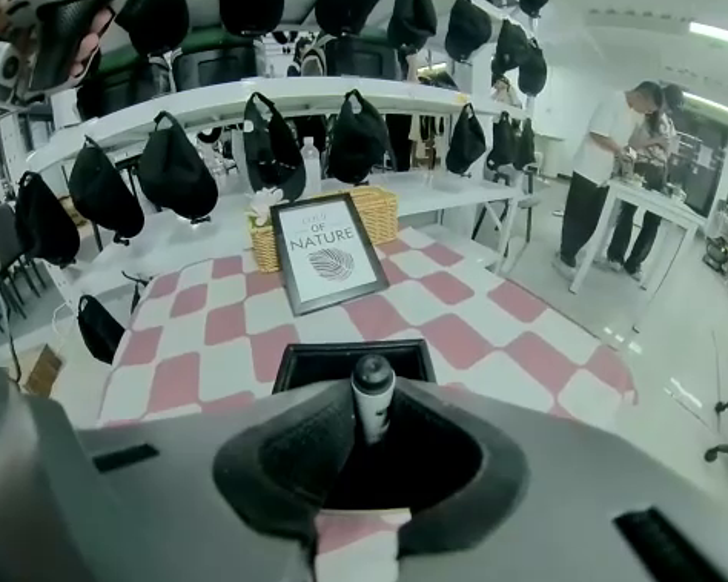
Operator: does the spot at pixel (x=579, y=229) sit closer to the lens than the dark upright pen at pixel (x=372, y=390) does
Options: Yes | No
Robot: No
